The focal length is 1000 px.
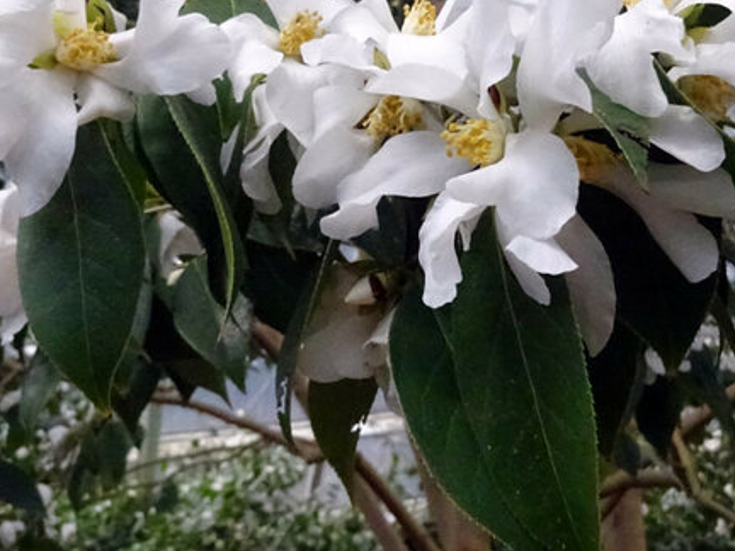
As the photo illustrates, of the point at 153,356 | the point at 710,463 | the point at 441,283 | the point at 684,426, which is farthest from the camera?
the point at 710,463

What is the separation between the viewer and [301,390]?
1157mm

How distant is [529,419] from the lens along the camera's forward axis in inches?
10.9

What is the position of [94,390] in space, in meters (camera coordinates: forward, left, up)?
(0.31, 0.08, -0.03)

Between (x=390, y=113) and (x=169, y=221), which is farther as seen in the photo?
(x=169, y=221)

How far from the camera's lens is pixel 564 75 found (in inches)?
10.7

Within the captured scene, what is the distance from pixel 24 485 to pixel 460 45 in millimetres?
1005

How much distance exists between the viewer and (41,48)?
32 centimetres

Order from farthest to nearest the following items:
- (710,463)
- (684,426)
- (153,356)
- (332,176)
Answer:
(710,463) → (684,426) → (153,356) → (332,176)

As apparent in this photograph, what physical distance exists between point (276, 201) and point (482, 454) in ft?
0.42

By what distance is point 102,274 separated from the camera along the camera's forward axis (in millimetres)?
312

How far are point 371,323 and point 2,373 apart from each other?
3.94 feet

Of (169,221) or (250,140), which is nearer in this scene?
(250,140)

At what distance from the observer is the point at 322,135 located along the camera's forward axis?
0.32 meters

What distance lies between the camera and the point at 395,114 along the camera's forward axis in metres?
0.33

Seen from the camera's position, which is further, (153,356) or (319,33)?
(153,356)

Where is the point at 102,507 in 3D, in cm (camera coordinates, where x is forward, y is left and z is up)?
(289, 75, -66)

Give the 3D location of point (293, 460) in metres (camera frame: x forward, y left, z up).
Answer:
(2.56, 0.19, -0.47)

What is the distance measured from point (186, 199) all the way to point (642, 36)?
0.51ft

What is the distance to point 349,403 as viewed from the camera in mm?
404

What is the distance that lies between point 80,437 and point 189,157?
127 centimetres

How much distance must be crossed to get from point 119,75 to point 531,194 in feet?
0.47

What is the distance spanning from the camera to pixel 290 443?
18.4 inches
